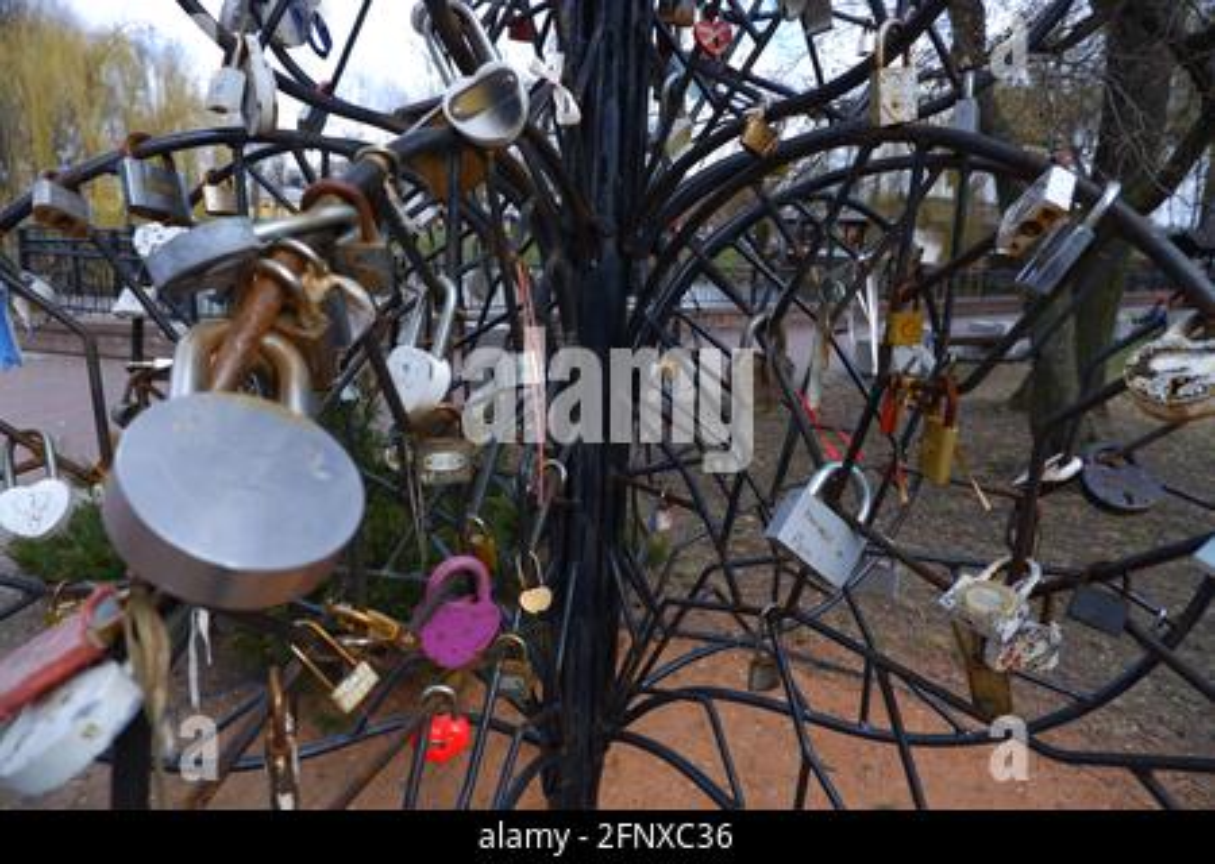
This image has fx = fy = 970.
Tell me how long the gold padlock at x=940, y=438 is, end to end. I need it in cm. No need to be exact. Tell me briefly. Best guess, 7 centimetres.
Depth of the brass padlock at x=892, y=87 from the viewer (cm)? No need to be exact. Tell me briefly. About 58 centimetres from the camera.
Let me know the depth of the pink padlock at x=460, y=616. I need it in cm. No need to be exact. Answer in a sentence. Its depth is about 63 centimetres.
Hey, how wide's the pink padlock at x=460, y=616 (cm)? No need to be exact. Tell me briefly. Around 5 centimetres across.
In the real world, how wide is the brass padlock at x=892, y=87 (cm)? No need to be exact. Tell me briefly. Best guess: 3 centimetres.
